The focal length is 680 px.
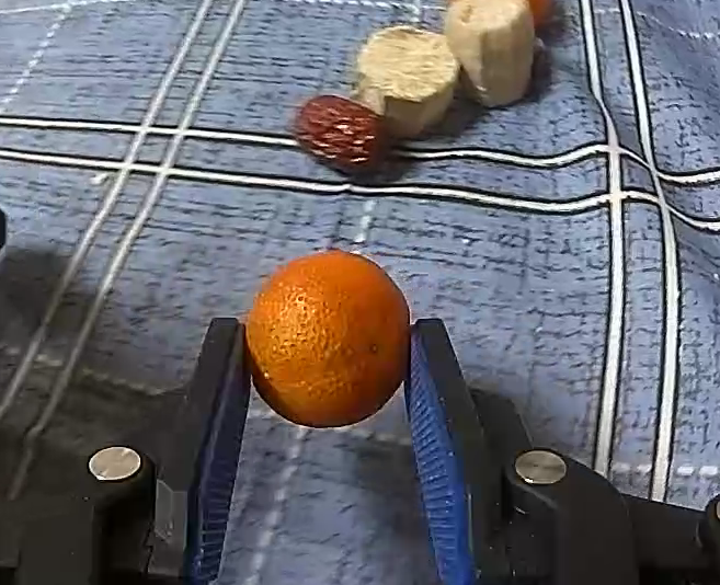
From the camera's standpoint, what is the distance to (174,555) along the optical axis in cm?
7.3

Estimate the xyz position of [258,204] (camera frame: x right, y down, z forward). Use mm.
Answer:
(-29, -25, 192)

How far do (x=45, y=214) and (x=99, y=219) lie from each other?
22 millimetres

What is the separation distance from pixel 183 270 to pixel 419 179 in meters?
0.07

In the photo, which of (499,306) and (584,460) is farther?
(499,306)

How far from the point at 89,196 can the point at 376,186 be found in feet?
0.30

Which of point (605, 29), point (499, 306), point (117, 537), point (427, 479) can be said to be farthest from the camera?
point (605, 29)

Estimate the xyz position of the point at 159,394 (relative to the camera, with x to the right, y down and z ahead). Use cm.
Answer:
(-5.0, 2.7, 16.6)

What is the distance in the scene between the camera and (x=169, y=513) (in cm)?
7.8

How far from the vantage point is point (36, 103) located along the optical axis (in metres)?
0.23

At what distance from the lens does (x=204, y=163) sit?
202 mm

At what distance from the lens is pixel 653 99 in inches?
7.42

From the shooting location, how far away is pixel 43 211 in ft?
0.66

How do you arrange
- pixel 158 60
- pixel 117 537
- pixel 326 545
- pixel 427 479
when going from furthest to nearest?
pixel 158 60, pixel 326 545, pixel 427 479, pixel 117 537

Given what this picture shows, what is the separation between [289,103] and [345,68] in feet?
0.07

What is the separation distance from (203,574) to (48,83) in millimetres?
218

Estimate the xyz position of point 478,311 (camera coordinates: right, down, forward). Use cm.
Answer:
(2.9, 0.5, 16.7)

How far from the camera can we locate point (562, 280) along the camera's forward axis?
6.60 inches

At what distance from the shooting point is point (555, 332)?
0.531 feet

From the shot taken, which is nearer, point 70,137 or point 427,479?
point 427,479

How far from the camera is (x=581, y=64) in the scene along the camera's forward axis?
0.655 ft

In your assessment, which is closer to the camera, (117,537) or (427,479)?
(117,537)

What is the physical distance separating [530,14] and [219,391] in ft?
0.47
